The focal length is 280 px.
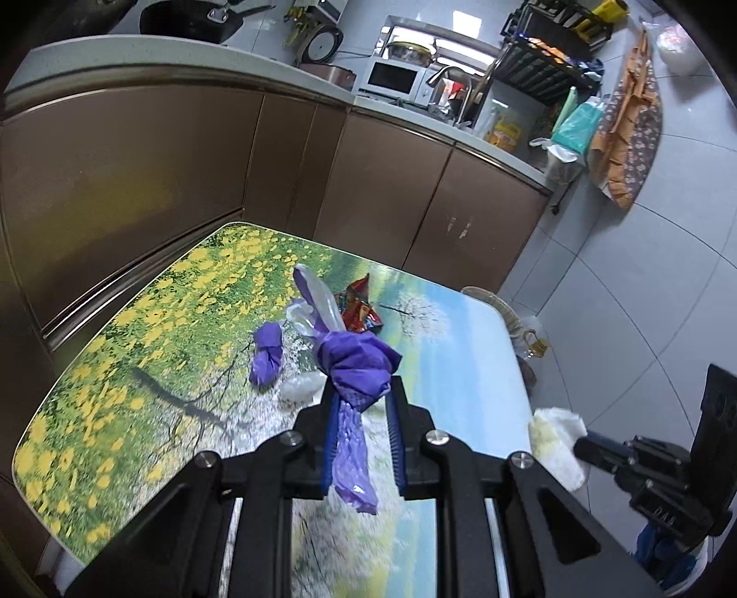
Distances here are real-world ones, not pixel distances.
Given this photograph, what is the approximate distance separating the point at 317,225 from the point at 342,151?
0.376 m

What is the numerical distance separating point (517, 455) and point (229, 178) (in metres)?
0.680

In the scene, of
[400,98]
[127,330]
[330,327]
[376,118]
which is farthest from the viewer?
[400,98]

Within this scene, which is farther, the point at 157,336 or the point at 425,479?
the point at 157,336

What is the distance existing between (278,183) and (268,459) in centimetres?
85.6

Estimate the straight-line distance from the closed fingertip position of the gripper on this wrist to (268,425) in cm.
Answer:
15.9

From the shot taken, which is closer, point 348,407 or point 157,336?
point 348,407

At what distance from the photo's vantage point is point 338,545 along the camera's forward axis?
16.9cm

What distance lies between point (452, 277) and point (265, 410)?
113.9 centimetres

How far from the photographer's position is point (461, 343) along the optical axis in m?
0.424

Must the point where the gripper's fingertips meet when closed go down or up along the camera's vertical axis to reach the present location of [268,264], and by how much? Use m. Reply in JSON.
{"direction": "up", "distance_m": 0.107}

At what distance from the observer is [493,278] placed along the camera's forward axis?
119.2cm

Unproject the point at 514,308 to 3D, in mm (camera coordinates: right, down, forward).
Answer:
(618, -4, 1057)

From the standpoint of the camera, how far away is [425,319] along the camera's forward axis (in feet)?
1.461

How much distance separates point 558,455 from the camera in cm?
14.4

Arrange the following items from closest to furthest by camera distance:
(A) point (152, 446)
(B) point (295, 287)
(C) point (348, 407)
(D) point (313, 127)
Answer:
(C) point (348, 407), (A) point (152, 446), (B) point (295, 287), (D) point (313, 127)

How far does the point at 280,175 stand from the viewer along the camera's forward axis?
2.480 feet

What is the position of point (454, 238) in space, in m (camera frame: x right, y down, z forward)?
(0.385, -0.306, 1.144)

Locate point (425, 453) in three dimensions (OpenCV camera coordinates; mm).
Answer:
(18, 42, 73)

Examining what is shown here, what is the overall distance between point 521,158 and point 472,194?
62.4cm

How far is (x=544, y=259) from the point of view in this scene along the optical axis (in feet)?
2.984

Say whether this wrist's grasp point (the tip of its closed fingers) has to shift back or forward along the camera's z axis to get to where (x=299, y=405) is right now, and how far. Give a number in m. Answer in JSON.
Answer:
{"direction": "forward", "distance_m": 0.135}

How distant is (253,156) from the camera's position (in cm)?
57.9

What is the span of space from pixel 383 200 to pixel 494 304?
2.062 feet

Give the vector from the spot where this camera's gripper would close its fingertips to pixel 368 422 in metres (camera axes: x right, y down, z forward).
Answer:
(0.004, 0.081, 0.145)

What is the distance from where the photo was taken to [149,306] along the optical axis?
291 millimetres
